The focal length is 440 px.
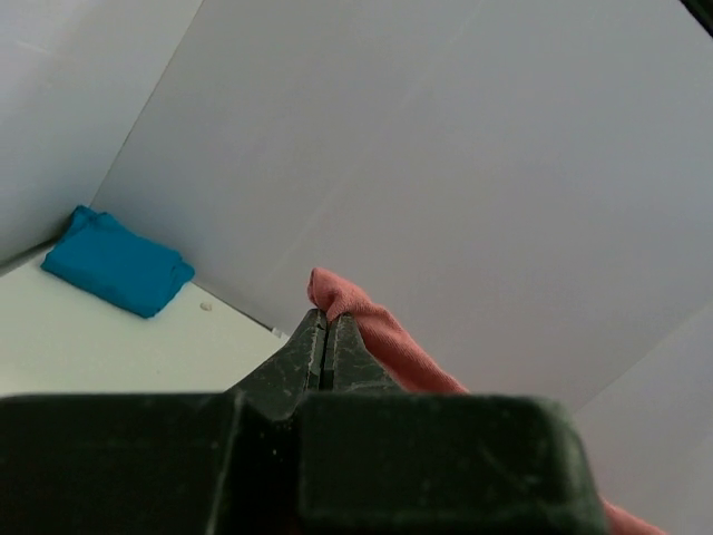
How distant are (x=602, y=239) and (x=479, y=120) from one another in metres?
0.375

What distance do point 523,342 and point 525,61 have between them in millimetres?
604

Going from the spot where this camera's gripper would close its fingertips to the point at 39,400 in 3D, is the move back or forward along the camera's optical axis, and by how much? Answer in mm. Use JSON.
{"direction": "back", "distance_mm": 115}

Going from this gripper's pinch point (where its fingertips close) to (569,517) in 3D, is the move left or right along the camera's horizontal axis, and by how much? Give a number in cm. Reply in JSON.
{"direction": "right", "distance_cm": 2.0}

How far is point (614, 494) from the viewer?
0.906 metres

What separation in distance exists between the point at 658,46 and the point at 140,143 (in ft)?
3.189

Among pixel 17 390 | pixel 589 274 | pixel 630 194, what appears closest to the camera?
pixel 17 390

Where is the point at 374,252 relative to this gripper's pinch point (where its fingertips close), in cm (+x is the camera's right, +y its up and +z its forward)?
(6.3, 5.8, 79.0)

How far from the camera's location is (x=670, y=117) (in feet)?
2.714

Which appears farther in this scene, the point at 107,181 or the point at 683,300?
the point at 683,300

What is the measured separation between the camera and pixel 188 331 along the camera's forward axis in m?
0.788

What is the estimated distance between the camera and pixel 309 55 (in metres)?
0.782

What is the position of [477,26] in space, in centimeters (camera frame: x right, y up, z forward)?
(22.9, 43.4, 76.7)

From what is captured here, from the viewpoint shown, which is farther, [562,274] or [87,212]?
[562,274]

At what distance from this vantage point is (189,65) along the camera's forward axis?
782 mm

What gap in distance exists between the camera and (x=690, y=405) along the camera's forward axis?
2.901 feet

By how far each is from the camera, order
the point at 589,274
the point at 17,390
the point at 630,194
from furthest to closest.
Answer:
the point at 589,274
the point at 630,194
the point at 17,390

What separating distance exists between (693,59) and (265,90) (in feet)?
2.565

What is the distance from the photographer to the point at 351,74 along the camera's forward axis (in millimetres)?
797

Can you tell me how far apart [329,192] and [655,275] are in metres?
0.742

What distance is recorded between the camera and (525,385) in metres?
1.070

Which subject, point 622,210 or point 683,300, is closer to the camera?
point 622,210

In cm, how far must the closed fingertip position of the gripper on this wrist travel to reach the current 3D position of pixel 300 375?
6.1

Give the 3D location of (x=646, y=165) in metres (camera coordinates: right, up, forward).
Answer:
(0.596, 0.212, 0.864)

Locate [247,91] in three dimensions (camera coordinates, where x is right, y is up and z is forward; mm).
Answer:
(-185, 332, 804)

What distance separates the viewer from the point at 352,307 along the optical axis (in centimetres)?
14.7

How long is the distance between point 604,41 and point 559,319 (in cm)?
56.9
